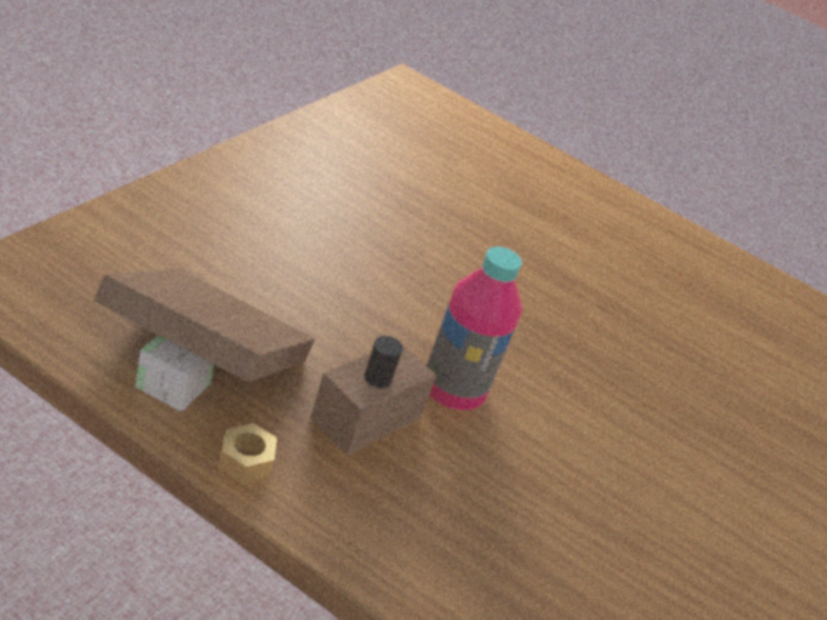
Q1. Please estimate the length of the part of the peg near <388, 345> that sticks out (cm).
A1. 4 cm

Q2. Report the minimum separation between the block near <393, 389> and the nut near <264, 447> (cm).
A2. 5 cm

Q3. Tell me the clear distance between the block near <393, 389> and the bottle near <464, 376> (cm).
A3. 3 cm

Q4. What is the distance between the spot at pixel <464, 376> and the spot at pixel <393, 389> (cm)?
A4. 8 cm

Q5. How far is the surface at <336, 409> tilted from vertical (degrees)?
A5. 0 deg

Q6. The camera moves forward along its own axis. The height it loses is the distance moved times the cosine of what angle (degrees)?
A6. 53 deg

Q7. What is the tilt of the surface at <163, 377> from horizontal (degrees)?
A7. 90 deg

